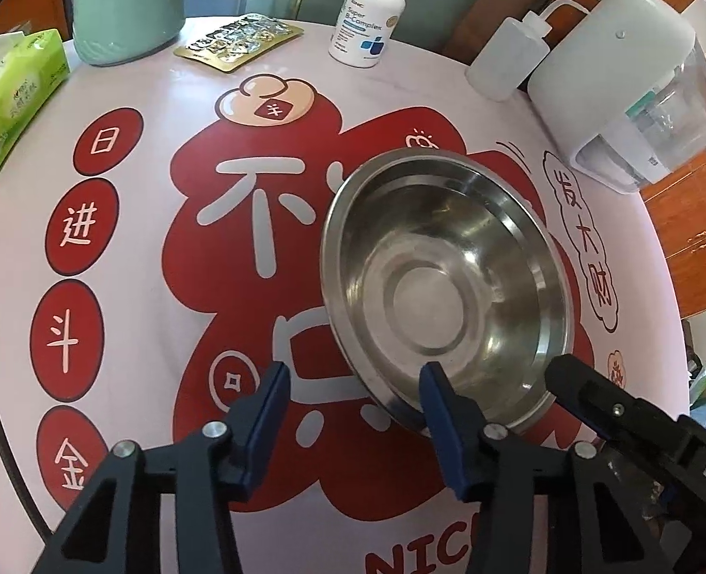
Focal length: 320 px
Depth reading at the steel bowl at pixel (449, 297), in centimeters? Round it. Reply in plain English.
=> The camera is 19 cm from the steel bowl at pixel (449, 297).
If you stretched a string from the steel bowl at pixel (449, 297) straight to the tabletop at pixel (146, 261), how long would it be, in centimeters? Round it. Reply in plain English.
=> Looks like 18 cm.
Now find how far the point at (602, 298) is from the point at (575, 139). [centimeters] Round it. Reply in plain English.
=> They're about 19 cm apart.
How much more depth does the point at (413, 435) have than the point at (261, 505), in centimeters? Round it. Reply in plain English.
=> It's 4 cm farther away.
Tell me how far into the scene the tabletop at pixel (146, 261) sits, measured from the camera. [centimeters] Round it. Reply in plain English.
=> 14 cm.
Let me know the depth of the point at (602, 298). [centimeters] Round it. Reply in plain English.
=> About 26 cm.
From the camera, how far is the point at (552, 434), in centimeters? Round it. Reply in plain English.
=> I'd estimate 19 cm.
